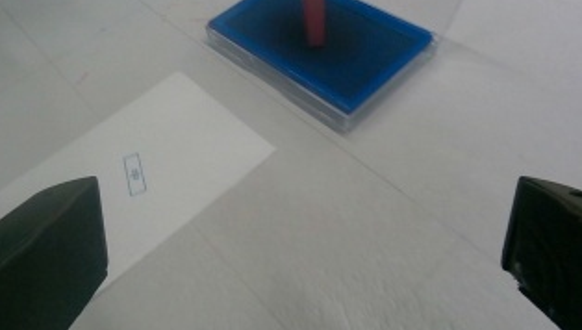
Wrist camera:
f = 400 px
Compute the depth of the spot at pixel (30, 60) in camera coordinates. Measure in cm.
31.1cm.

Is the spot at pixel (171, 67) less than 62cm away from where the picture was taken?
Yes.

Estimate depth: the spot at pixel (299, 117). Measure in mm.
252mm.

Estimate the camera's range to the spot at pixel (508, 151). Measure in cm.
22.6cm.

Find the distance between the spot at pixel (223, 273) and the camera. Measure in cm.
19.9cm.

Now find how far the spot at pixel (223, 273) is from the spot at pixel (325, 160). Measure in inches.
3.3in.

